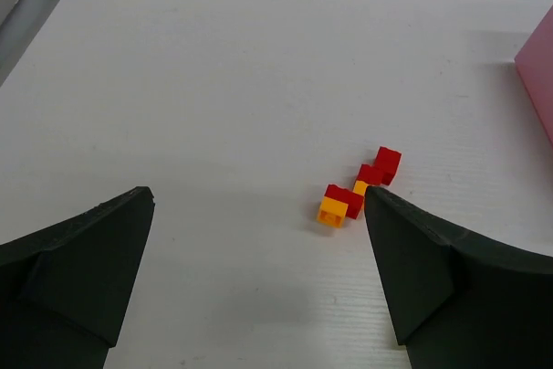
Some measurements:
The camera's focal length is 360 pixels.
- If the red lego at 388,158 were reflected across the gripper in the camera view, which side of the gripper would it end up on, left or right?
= left
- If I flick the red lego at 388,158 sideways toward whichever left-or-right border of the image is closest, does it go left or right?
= right
